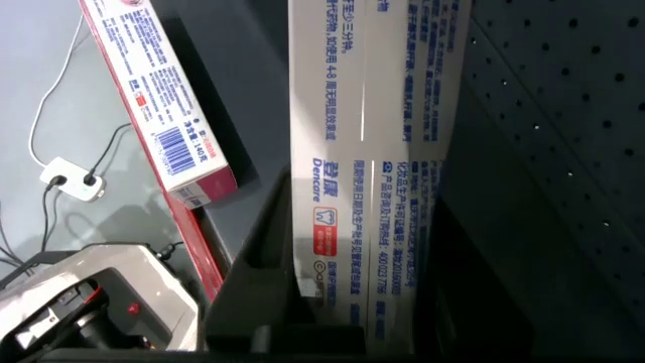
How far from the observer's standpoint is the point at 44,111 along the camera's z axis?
1202 millimetres

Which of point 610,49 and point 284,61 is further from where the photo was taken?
point 284,61

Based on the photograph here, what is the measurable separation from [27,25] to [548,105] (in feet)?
5.722

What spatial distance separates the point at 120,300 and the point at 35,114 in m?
0.877

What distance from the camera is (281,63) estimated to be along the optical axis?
31.7cm

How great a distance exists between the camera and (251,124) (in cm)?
29.9

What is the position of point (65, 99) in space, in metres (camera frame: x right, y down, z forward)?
(-0.955, -0.302, 1.211)

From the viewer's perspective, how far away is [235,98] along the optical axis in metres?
0.304

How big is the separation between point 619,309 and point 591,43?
0.240m

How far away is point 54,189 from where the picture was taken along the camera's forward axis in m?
1.141

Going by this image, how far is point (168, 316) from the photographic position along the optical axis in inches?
30.47

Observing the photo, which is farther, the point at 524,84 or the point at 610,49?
the point at 524,84

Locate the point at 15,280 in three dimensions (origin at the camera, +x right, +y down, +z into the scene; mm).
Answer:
(-755, 247, 803)

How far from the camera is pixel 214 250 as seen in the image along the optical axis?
0.272 metres

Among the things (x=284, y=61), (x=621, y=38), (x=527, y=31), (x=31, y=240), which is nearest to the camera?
(x=621, y=38)

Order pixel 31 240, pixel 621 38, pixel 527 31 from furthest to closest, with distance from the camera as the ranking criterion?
pixel 31 240, pixel 527 31, pixel 621 38

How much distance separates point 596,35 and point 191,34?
32.7 cm

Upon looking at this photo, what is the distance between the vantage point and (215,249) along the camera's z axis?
0.272 meters

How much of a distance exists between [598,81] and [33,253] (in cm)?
149.8

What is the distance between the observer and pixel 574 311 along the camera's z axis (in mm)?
296

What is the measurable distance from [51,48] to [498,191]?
161.8 cm

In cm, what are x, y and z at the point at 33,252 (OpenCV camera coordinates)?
(-97.9, 24.5, 110.7)
